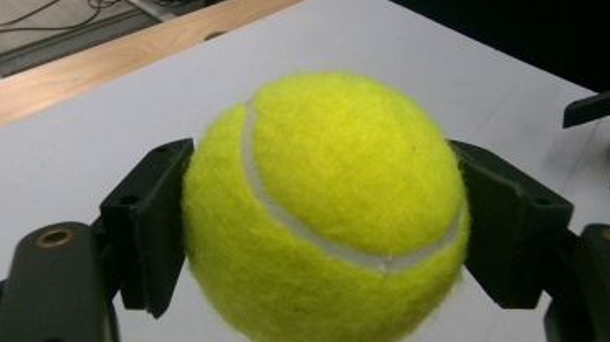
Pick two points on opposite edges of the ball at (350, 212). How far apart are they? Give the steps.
Actual size ≈ 5.2 cm
Edges: (186, 228), (464, 201)
Apparent size = √((464 − 186)² + (228 − 201)²) = 279 px
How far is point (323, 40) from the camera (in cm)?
45.1
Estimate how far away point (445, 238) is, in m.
0.060
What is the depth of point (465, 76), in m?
0.435
